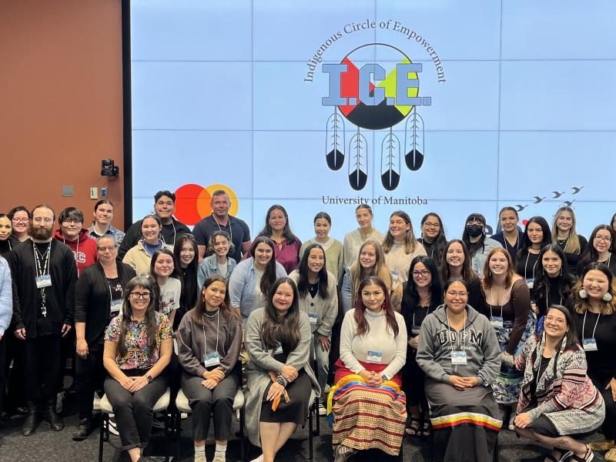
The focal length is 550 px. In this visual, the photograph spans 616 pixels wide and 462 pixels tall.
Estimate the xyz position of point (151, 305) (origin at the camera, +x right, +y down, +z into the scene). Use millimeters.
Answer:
(-961, 456, 3366)

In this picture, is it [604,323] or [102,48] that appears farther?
[102,48]

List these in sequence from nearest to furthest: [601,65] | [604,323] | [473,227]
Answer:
[604,323] < [473,227] < [601,65]

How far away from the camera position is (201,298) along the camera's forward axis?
11.4ft

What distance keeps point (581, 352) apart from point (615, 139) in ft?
11.1

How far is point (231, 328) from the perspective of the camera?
3468mm

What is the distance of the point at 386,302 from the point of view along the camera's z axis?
3.51 m

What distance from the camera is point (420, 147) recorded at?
575 centimetres

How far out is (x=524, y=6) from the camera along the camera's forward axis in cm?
561

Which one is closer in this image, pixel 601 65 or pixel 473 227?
pixel 473 227

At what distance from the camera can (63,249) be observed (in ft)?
12.2

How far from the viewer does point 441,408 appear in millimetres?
3142

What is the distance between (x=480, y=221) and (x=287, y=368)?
1.88 meters

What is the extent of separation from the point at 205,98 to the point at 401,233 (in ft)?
9.16

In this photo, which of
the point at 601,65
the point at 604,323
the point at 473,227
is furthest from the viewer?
the point at 601,65

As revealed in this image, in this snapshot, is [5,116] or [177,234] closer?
[177,234]

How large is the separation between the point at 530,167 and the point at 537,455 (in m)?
3.18

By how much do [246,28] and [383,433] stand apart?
4.30 meters

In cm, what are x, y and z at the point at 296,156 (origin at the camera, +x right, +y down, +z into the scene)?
(-12, -79, 583)

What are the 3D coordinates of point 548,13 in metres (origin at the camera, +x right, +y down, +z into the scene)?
(2.44, -2.21, 5.61)

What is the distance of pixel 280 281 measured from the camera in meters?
3.46

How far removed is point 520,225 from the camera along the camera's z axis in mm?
5698

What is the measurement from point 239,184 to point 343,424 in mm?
3218
